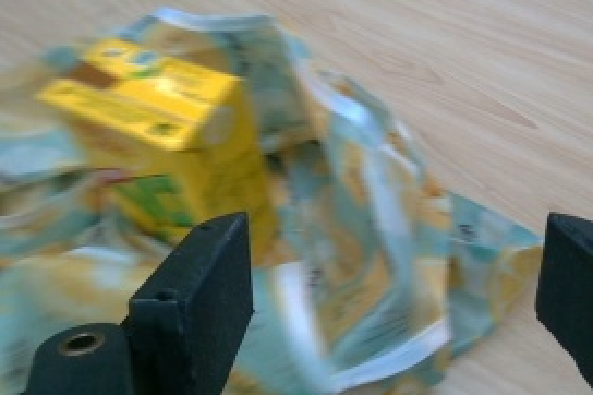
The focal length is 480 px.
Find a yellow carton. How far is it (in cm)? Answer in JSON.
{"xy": [164, 129], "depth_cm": 16.0}
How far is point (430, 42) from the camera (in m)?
0.358
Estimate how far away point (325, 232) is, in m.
0.248
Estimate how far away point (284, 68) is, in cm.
24.6
